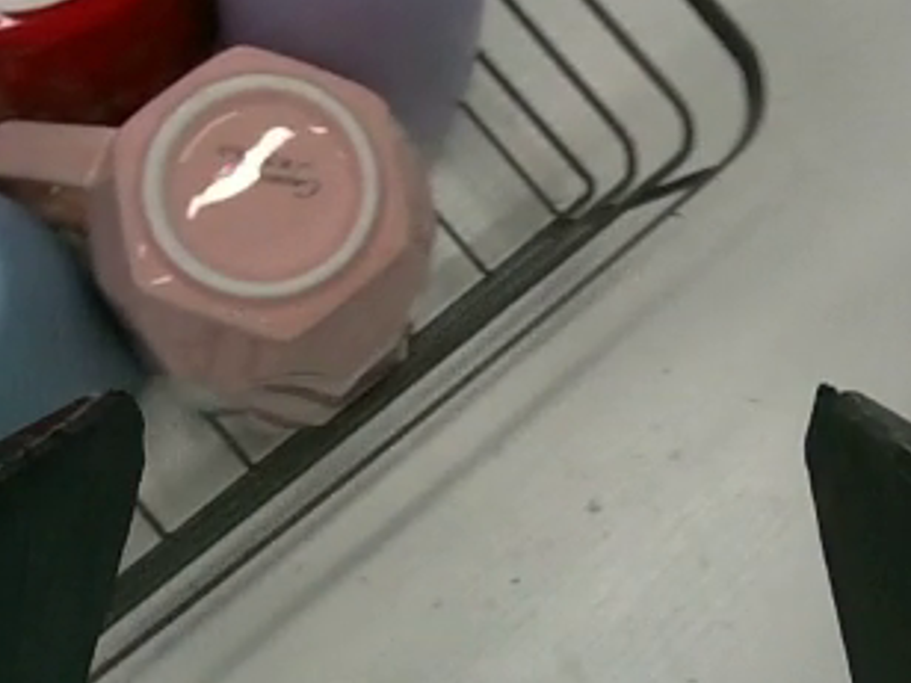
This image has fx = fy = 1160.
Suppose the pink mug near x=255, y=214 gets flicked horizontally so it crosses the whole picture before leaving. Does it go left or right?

Right.

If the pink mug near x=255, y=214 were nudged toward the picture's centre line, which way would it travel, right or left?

Right.

